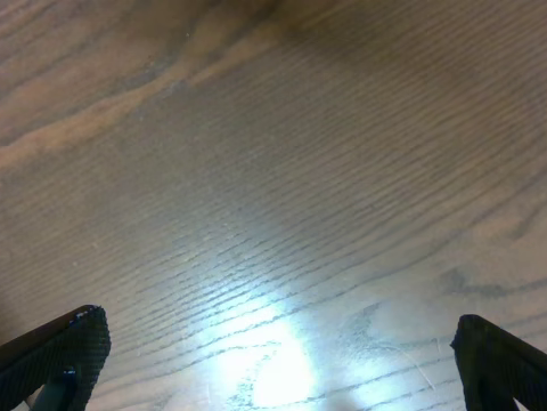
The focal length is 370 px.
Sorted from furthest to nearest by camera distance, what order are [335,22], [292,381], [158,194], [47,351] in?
[292,381] → [158,194] → [335,22] → [47,351]

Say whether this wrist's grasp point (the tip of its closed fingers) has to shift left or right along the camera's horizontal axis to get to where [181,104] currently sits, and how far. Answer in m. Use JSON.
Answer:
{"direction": "left", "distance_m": 0.057}

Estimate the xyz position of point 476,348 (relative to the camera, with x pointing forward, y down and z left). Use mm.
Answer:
(85, 33, -47)

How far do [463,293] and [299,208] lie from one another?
12.6 centimetres

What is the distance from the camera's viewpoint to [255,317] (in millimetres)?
254

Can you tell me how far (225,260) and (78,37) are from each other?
6.47 inches

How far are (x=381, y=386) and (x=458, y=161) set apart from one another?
165mm

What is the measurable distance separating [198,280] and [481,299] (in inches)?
7.56

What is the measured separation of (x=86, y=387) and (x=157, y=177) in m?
0.164

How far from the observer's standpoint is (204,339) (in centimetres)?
25.7

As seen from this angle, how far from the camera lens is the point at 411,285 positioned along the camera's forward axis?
0.247 metres

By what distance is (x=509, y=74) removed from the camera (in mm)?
221

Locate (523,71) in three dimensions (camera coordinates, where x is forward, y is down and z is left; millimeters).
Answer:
(220, -81, -152)

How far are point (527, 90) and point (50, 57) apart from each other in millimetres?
292

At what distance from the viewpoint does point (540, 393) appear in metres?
0.066

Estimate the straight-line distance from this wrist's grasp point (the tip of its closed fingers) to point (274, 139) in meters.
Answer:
0.156

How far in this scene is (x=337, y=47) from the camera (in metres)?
0.220

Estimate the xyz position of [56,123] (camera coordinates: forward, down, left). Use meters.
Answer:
(0.232, -0.051, 0.136)

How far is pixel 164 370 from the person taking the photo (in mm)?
262

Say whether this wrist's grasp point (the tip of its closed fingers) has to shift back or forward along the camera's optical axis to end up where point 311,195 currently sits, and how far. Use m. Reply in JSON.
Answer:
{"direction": "forward", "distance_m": 0.142}

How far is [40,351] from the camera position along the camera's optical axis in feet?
0.239

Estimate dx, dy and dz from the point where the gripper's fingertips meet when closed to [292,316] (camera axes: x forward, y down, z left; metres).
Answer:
(0.158, 0.042, -0.012)

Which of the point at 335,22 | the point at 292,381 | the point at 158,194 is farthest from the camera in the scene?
the point at 292,381

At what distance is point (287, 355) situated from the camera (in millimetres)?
258

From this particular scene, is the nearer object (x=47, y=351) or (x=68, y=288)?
(x=47, y=351)

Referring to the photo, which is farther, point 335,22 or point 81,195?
point 81,195
